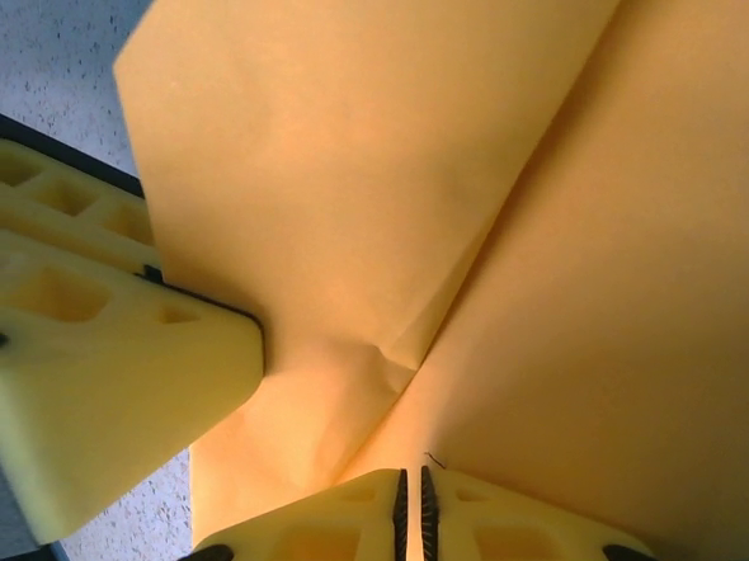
(1) to reach the orange-yellow paper sheet near (334, 149) the gripper should move how much each direction in its frame
A. left 1.2 centimeters, then down 6.1 centimeters, then forward 0.6 centimeters
B. left 1.2 centimeters, then up 6.1 centimeters, then forward 0.6 centimeters
Solution: B
